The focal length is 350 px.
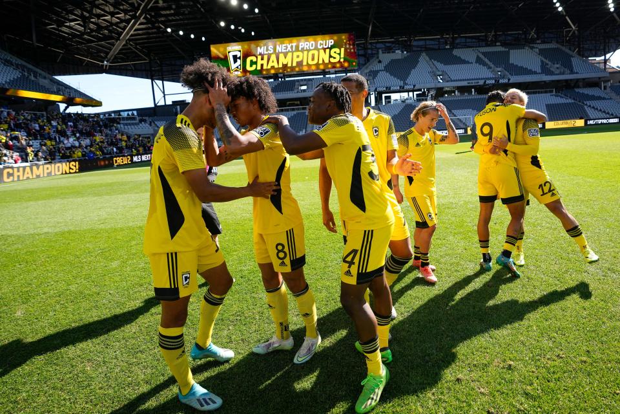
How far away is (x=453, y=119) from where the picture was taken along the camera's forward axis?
38688 millimetres

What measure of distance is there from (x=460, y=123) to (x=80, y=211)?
3720cm

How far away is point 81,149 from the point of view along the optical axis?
104 feet

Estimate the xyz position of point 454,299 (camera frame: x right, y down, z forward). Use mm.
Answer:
(1650, 1047, 3961)

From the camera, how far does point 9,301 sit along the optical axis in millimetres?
4762

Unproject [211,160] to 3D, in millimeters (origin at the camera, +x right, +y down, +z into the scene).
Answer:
(-863, -405, 3051)

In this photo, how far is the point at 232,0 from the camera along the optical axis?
2833 centimetres

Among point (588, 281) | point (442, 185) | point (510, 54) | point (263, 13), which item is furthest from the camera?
point (510, 54)

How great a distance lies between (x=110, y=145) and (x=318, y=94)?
3941 centimetres

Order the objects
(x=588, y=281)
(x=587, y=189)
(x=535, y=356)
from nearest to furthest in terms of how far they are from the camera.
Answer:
(x=535, y=356) < (x=588, y=281) < (x=587, y=189)

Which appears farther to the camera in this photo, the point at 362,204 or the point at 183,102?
the point at 183,102

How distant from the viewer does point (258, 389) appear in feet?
9.16

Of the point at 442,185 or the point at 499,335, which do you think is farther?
the point at 442,185

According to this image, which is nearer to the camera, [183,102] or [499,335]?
[499,335]

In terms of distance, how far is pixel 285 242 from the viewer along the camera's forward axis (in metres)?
2.97

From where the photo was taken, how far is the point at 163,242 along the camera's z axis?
252 cm

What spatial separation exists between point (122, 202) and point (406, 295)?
10864 millimetres

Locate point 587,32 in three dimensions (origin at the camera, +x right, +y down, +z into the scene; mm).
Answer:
(36963, -23280, 46375)

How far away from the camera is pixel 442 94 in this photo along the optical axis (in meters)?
45.2

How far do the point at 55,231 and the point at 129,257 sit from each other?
3498 millimetres

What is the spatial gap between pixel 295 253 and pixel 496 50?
175 ft

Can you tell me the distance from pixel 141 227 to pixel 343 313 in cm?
626

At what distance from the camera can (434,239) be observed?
5.95m
